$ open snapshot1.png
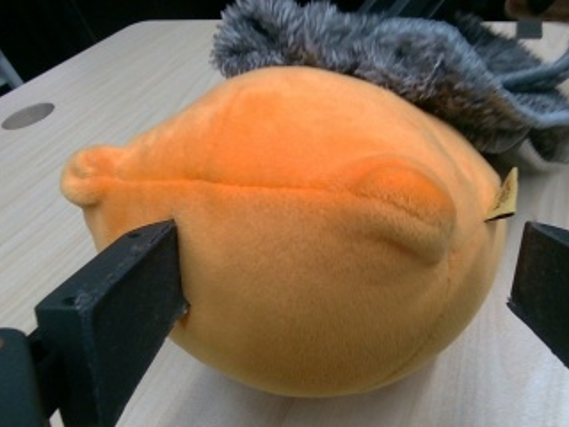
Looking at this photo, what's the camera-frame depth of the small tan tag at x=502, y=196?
Roughly 9.7 centimetres.
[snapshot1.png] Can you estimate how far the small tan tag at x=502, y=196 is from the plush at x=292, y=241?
Roughly 5.9 centimetres.
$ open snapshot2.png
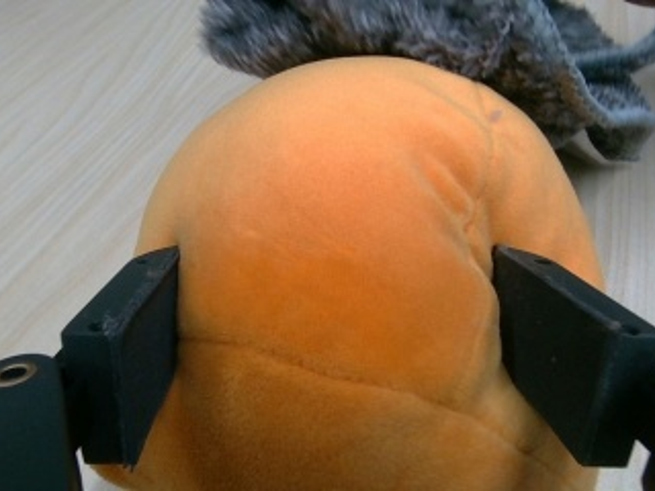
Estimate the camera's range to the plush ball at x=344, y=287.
Roughly 7.9 centimetres.
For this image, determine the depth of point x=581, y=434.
Roughly 6.9 centimetres.
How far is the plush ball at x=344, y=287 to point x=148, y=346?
Roughly 3.4 centimetres.
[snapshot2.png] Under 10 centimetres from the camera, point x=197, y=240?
Yes.
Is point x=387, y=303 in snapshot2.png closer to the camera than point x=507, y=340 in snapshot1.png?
Yes.
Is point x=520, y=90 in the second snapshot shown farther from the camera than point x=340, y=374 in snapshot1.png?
Yes.
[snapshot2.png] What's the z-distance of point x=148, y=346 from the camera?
Roughly 6.9 centimetres.
